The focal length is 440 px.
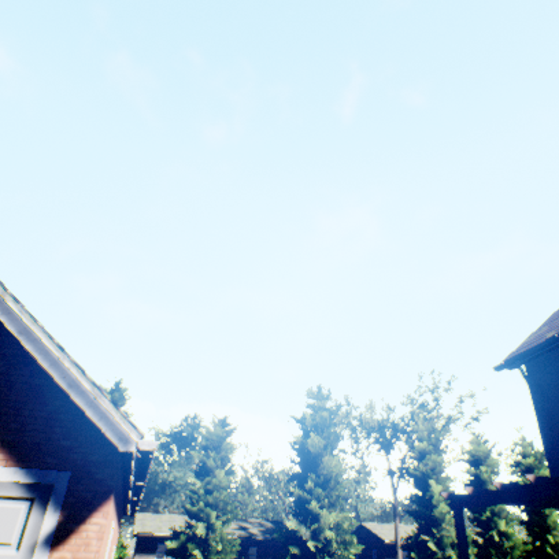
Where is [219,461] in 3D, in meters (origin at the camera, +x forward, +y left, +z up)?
(28.80, 3.86, -12.19)

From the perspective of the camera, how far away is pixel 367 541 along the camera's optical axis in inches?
2154

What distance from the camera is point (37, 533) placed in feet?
18.6

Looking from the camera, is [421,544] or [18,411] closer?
[18,411]

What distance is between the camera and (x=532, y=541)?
3363 centimetres

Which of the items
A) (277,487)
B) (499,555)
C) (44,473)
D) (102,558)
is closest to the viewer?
(44,473)

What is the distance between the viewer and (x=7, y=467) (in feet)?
19.4

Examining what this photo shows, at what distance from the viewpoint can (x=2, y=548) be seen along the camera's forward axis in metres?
5.49

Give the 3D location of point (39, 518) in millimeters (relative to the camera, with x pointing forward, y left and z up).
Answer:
(5750, 3111, -3143)

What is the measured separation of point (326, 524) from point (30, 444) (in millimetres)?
27373

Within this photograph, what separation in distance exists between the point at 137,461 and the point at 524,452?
1636 inches

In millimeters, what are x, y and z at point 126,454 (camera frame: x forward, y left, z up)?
(6095, 2095, -2451)

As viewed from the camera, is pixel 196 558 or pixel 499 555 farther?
pixel 499 555

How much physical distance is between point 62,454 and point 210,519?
2470 cm

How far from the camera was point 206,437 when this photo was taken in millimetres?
29952

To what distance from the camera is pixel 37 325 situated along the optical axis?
6.40m

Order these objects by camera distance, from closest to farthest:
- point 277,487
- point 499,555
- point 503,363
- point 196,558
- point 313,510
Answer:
point 503,363 < point 196,558 < point 313,510 < point 499,555 < point 277,487

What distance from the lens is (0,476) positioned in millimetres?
5842

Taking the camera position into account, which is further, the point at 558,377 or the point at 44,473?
the point at 558,377

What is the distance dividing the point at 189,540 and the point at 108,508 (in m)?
24.4

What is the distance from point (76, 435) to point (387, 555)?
5620 cm

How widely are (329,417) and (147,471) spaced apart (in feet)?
88.7

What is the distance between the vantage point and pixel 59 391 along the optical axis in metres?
6.58
